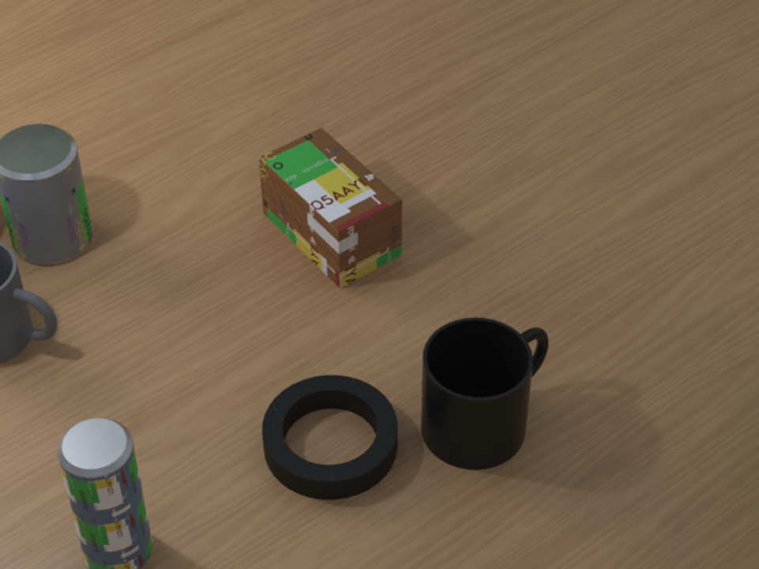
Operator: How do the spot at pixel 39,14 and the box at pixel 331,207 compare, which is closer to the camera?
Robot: the box at pixel 331,207
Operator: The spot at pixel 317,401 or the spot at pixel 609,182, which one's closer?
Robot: the spot at pixel 317,401
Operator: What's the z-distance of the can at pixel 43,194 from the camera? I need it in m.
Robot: 1.31 m
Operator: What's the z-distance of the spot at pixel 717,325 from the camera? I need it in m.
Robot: 1.33 m
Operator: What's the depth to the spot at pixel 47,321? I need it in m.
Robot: 1.26 m
